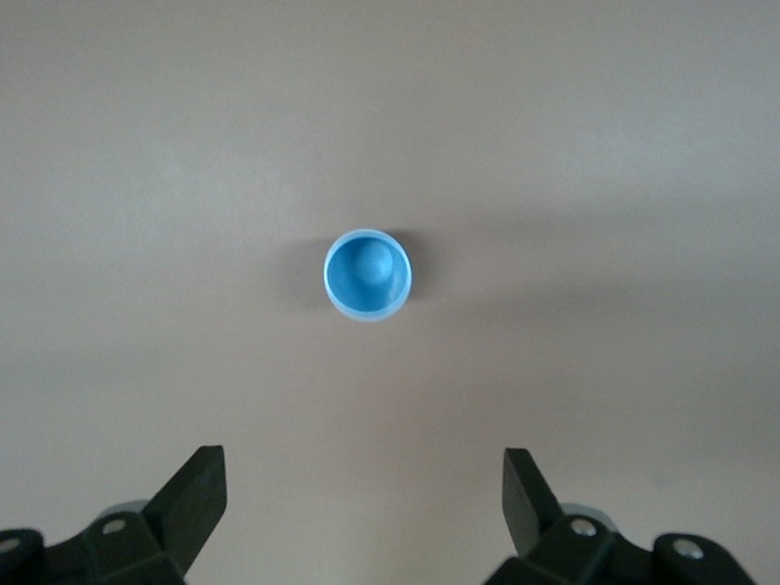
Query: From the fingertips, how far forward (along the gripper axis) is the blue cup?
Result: 350 mm
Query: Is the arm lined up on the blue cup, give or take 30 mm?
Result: No
